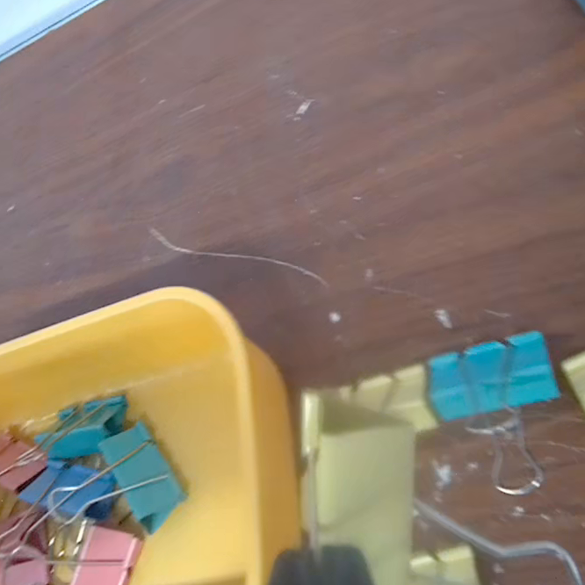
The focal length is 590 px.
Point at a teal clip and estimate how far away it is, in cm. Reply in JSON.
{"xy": [140, 470], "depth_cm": 32.1}
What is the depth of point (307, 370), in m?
0.313
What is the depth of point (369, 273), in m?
0.318
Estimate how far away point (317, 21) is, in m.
0.408
